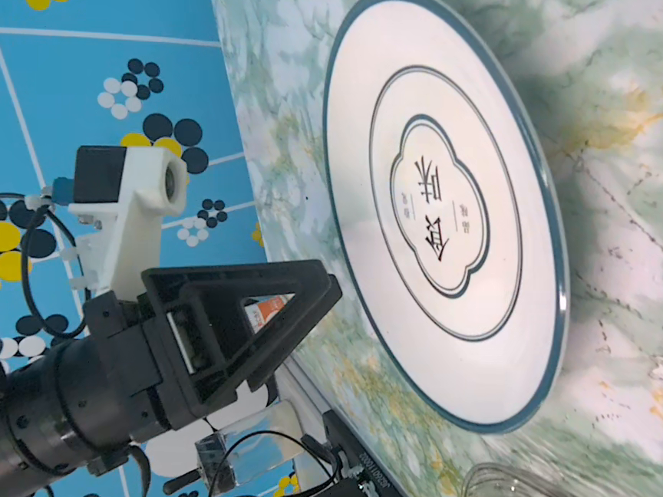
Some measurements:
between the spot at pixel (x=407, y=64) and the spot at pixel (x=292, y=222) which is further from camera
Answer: The spot at pixel (x=292, y=222)
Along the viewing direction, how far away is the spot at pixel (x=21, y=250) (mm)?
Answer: 585 millimetres
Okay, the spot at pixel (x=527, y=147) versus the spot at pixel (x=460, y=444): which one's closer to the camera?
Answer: The spot at pixel (x=527, y=147)
